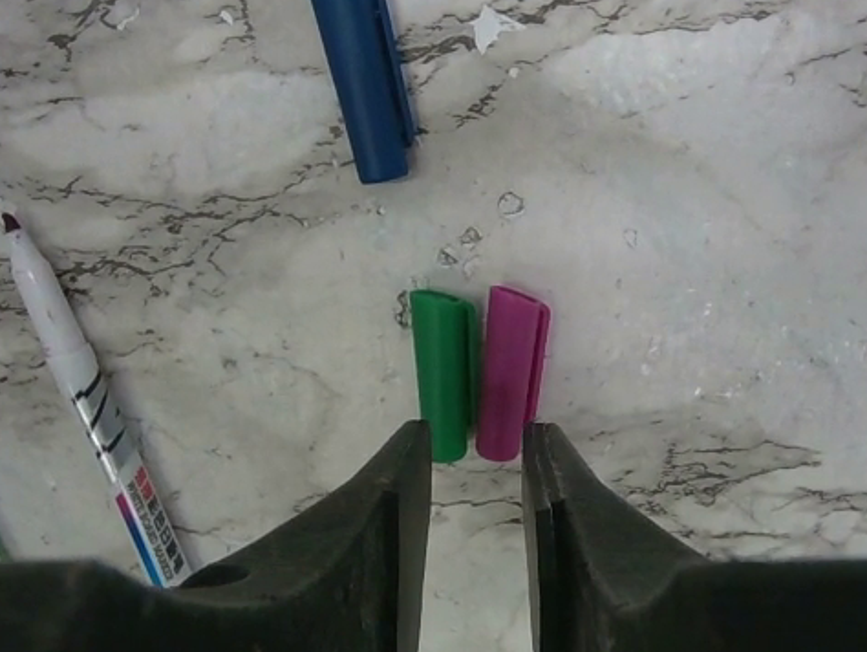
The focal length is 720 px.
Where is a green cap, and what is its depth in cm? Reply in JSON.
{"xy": [443, 319], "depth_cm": 16.2}
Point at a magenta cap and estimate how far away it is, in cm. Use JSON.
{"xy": [516, 315], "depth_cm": 16.4}
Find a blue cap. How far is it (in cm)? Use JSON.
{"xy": [350, 8], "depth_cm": 14.3}
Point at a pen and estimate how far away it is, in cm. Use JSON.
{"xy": [74, 365], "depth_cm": 16.8}
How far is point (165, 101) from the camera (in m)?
0.16
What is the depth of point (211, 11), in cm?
15.2
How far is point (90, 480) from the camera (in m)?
0.19
